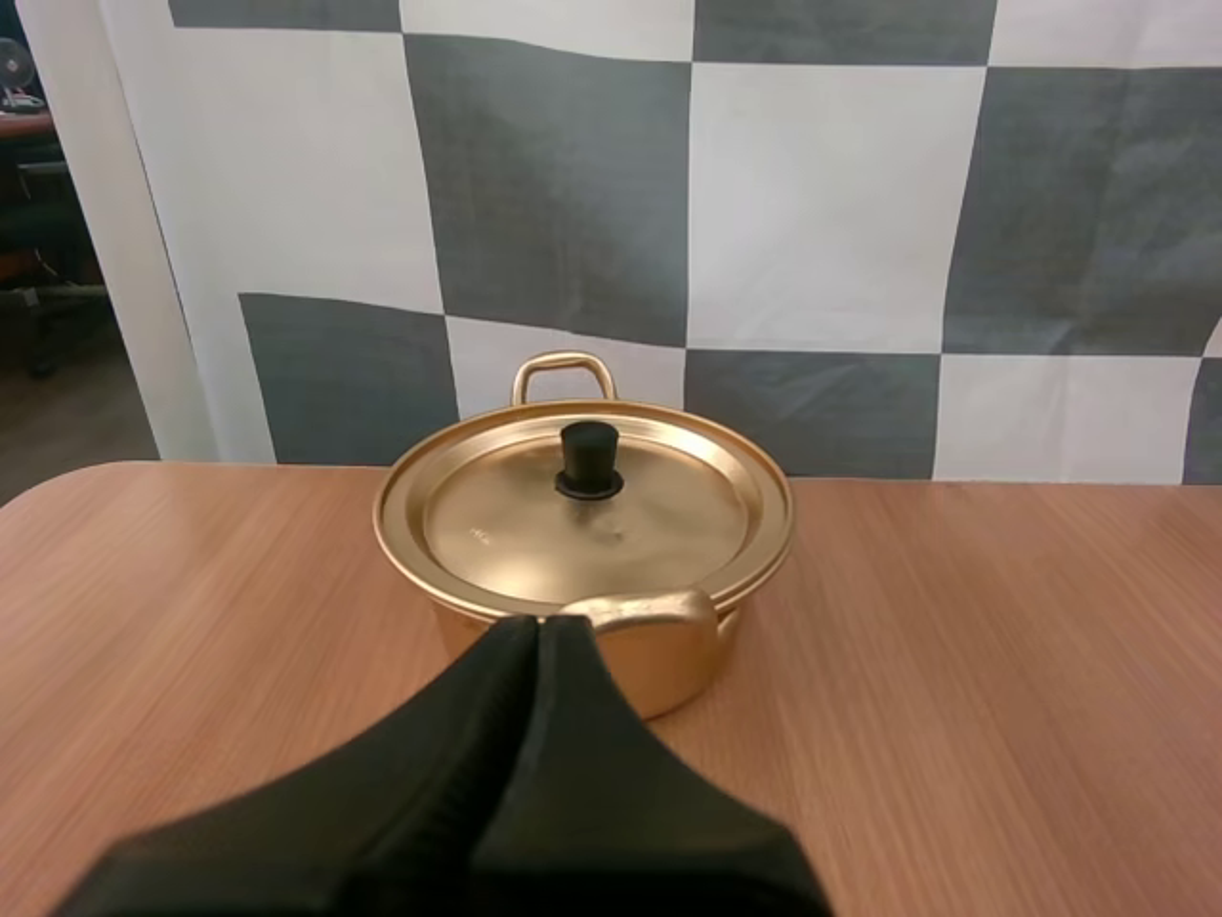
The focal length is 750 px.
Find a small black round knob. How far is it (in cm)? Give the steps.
Location: (589, 463)
Edge pixels: (589, 421), (589, 499)
Size in the image = 499 - 421 = 78 px
True size ≈ 3.3 cm
Distance from the camera = focal length × true size / size in the image = 750 × 3.3 / 78 = 31.7 cm
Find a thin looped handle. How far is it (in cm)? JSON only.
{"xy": [566, 362], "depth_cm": 40.0}
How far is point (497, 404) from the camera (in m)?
0.497
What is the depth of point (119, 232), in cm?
47.4
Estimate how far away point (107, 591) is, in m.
0.361
